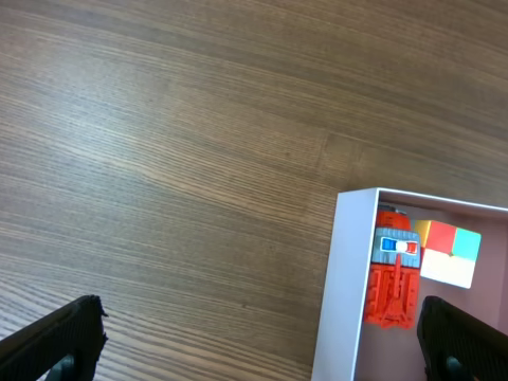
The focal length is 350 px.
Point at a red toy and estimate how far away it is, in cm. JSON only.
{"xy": [397, 257], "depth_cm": 27.0}
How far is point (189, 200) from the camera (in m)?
0.327
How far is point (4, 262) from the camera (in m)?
0.307
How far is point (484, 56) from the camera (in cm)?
36.8
